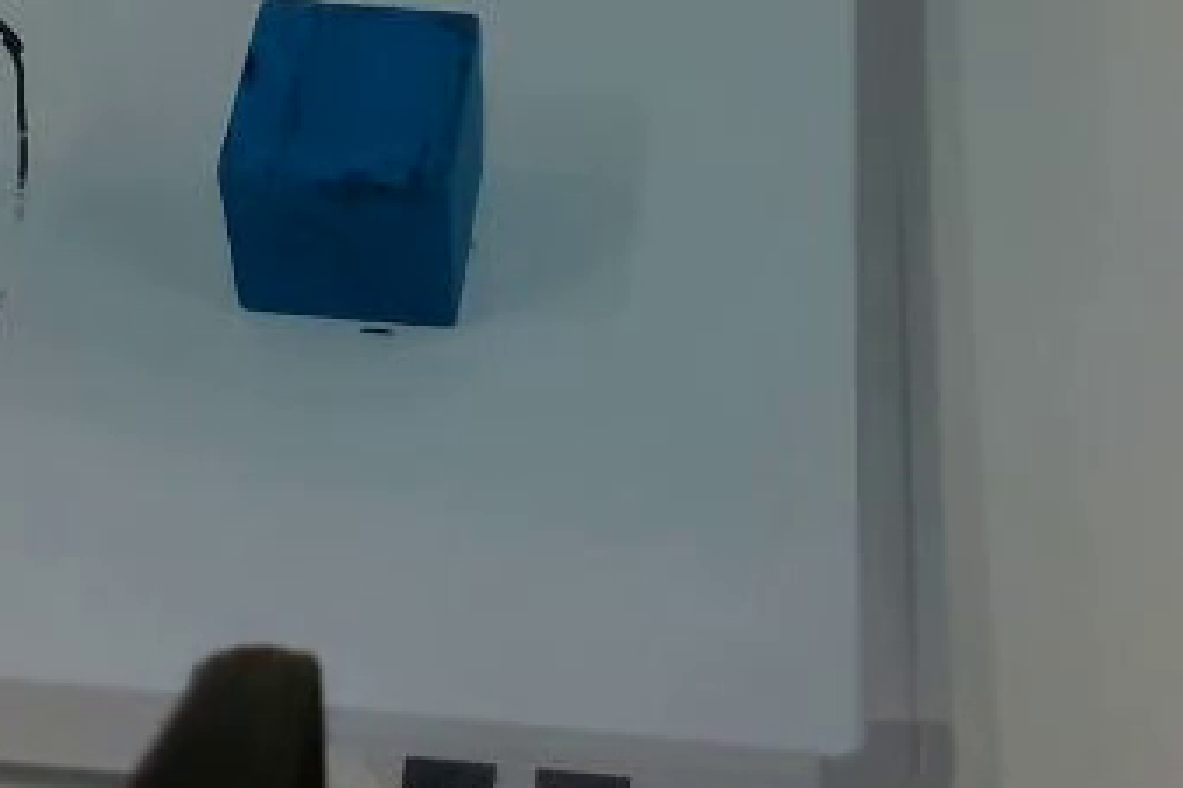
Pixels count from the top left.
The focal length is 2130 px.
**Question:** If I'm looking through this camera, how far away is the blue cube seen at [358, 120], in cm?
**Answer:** 43.6 centimetres

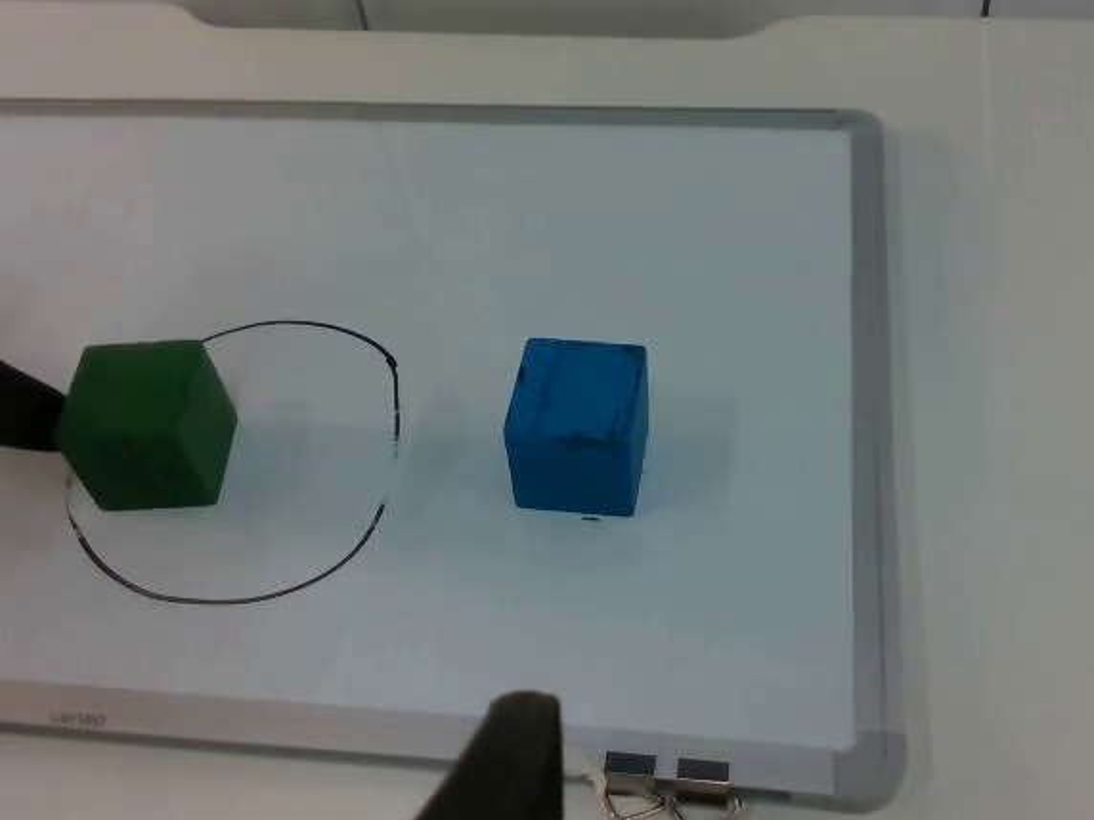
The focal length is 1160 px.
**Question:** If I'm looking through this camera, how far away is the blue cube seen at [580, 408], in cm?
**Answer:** 43.4 centimetres

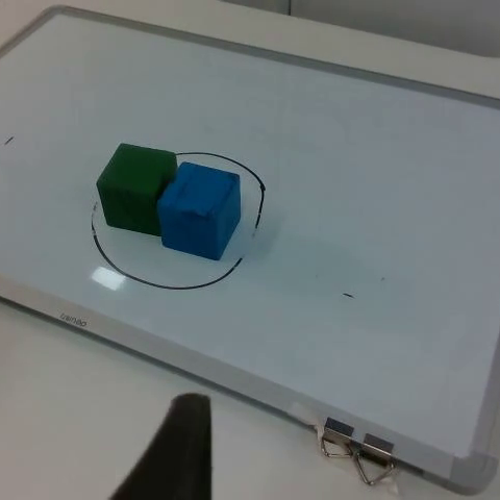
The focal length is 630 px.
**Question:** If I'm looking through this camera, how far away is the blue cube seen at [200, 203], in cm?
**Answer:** 46.0 centimetres

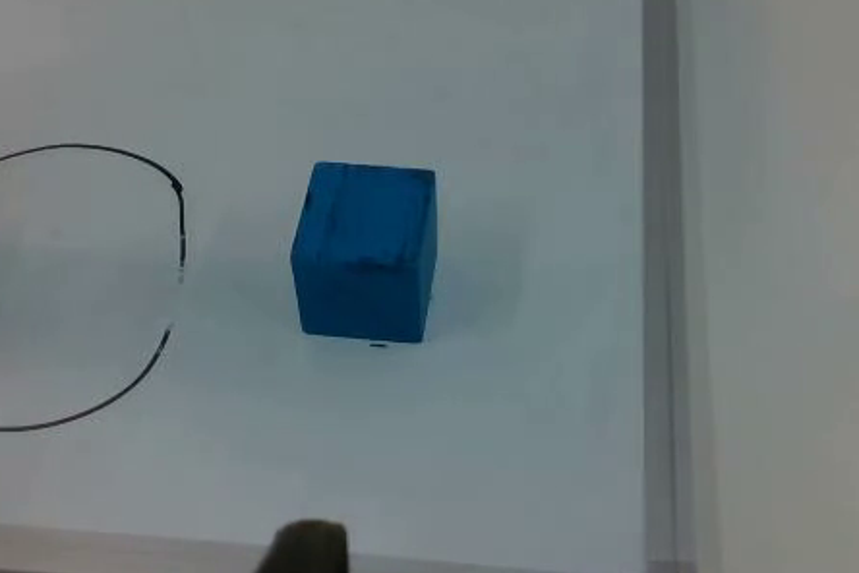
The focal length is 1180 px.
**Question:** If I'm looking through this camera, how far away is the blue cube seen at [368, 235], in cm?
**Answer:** 43.4 centimetres

